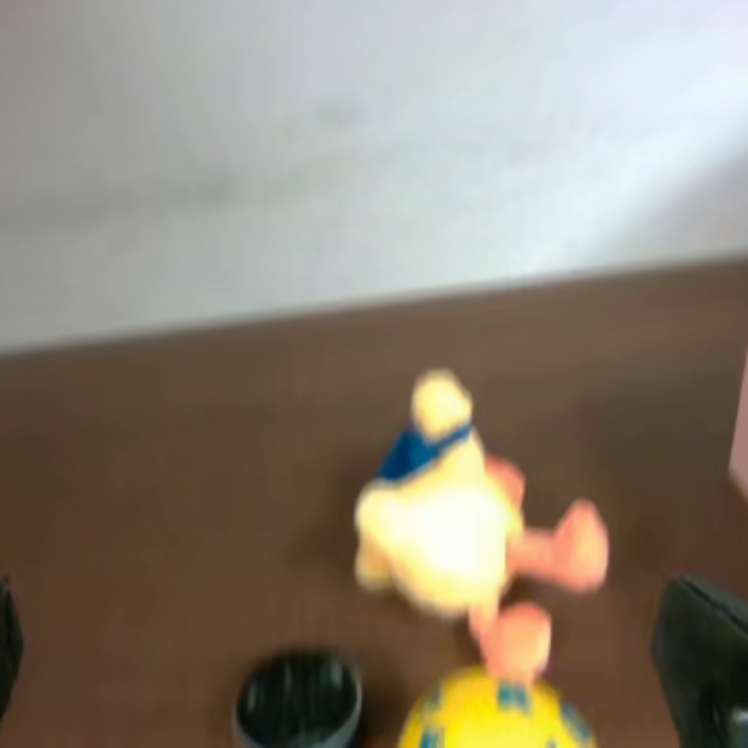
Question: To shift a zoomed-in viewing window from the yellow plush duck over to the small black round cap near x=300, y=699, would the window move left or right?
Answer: left

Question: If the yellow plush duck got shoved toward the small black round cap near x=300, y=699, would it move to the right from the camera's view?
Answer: no

